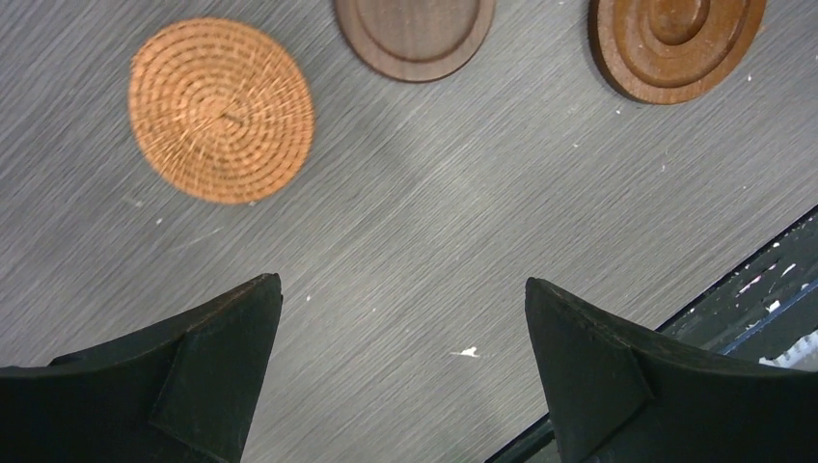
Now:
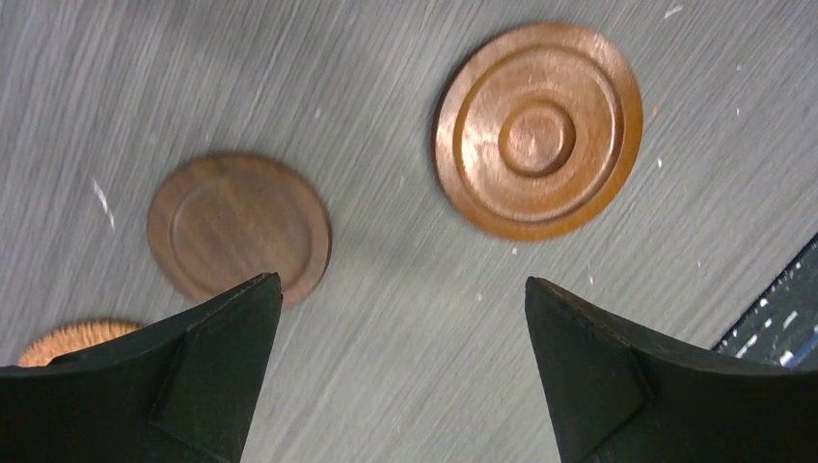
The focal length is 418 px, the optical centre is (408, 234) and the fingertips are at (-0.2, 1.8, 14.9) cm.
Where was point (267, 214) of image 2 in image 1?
out of view
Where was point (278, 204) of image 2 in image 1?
out of view
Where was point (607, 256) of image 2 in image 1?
[683, 148]
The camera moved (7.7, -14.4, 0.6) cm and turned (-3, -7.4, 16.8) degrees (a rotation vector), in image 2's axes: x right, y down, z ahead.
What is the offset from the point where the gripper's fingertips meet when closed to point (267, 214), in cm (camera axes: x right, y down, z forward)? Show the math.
Same point in image 1: out of view, so can't triangulate
Estimated depth ≈ 20.7 cm
Right of the camera = (x - centre x) · depth / focal length = (267 - 408) · 20.7 / 418 = -7.0 cm
Down from the camera = (y - centre y) · depth / focal length = (214 - 234) · 20.7 / 418 = -1.0 cm
Offset = (right, down, depth) - fingertips = (-7.0, -1.0, 20.7) - (-0.2, 1.8, 14.9) = (-6.8, -2.8, 5.8) cm
Would closing now pinch that exact spot? no
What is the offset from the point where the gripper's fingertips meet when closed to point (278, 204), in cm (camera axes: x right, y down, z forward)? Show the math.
Same point in image 1: out of view, so can't triangulate
Estimated depth ≈ 20.7 cm
Right of the camera = (x - centre x) · depth / focal length = (278 - 408) · 20.7 / 418 = -6.4 cm
Down from the camera = (y - centre y) · depth / focal length = (204 - 234) · 20.7 / 418 = -1.5 cm
Offset = (right, down, depth) - fingertips = (-6.4, -1.5, 20.7) - (-0.2, 1.8, 14.9) = (-6.2, -3.3, 5.8) cm
Would closing now pinch that exact spot? no
